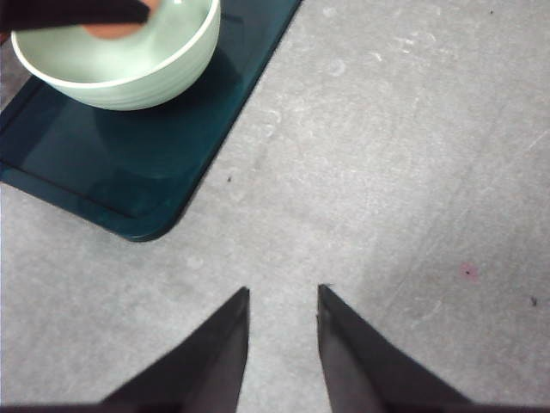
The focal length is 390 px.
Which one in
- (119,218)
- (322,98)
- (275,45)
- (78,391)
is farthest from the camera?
(275,45)

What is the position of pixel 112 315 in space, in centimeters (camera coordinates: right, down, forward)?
(-10.1, 6.5, 23.2)

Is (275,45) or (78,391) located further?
(275,45)

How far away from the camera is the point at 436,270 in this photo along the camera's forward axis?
0.751 feet

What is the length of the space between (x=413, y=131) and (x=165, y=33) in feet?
0.64

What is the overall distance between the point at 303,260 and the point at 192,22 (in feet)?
0.62

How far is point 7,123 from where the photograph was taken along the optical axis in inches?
11.27

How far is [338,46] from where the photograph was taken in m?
0.30

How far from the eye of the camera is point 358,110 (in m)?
0.27

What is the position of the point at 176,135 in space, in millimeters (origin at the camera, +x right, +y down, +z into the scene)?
(-74, -49, 272)

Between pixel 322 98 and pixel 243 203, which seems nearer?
pixel 243 203

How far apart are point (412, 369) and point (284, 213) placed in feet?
0.58

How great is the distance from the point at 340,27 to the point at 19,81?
25.6 centimetres

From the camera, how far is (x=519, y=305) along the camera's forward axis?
219mm

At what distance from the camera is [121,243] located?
0.817 feet

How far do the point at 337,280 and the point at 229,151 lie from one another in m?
0.12

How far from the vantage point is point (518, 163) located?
0.25 meters

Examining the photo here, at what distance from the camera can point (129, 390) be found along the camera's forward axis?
0.07m

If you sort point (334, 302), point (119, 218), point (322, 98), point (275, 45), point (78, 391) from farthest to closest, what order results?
point (275, 45), point (322, 98), point (119, 218), point (78, 391), point (334, 302)

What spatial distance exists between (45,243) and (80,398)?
0.10 meters

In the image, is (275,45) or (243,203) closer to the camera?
(243,203)

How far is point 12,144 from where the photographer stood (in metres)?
0.28

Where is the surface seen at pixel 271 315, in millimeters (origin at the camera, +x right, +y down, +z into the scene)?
(-7, 64, 226)
